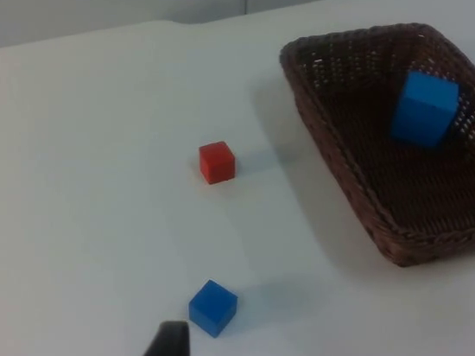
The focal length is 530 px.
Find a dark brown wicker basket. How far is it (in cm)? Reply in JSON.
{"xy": [338, 158], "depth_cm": 47.7}
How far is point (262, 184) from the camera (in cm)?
54.2
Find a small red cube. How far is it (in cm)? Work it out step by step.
Pixel: (216, 162)
Endpoints: (212, 143), (221, 181)
Span in pixels = √((221 - 212)² + (181 - 143)²) = 39 px
Actual span ≈ 4.0 cm
Depth = focal length × actual span / span in pixels = 530 × 4.0 / 39 = 54.4 cm
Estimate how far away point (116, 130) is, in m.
0.600
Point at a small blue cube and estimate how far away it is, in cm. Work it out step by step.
Pixel: (212, 307)
Endpoints: (199, 326), (227, 289)
Span in pixels = √((227 - 199)² + (326 - 289)²) = 46 px
Actual span ≈ 3.8 cm
Depth = focal length × actual span / span in pixels = 530 × 3.8 / 46 = 43.8 cm
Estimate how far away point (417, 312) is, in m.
0.444
